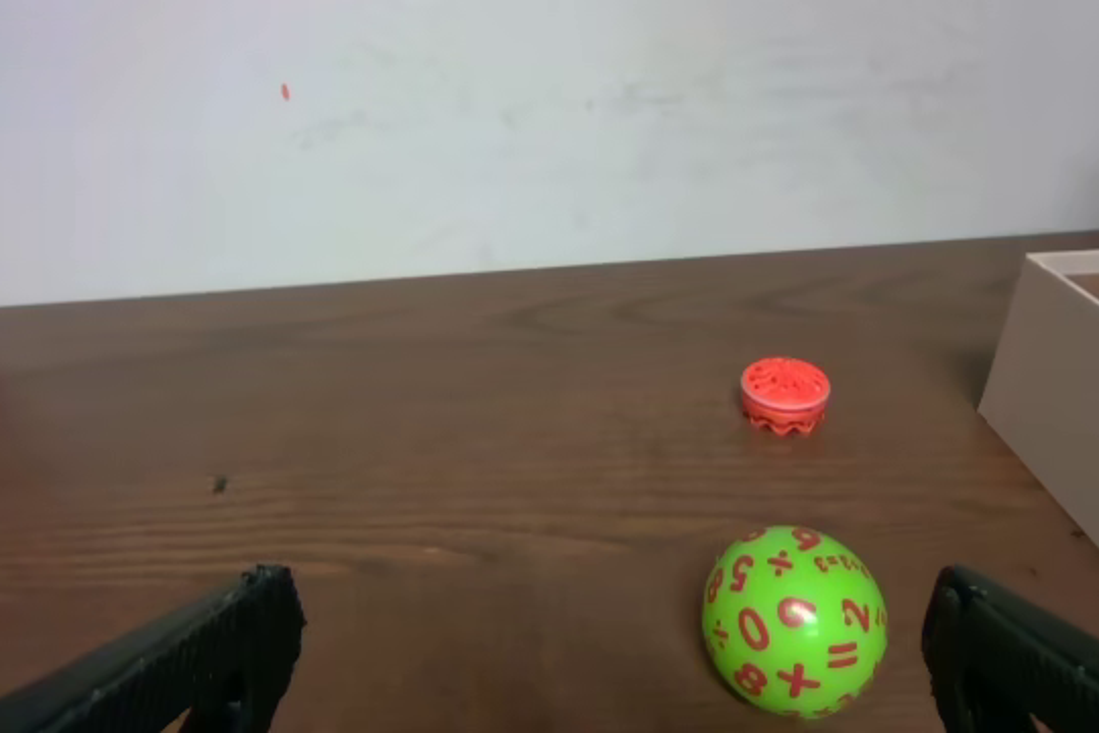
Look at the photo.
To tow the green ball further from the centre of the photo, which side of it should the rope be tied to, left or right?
Right
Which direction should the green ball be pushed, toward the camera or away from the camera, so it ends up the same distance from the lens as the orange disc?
Away from the camera
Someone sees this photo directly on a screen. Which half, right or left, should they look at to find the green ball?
Right
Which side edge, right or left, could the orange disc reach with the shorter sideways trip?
Right
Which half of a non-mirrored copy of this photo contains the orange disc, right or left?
Right
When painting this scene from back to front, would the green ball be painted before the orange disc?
No
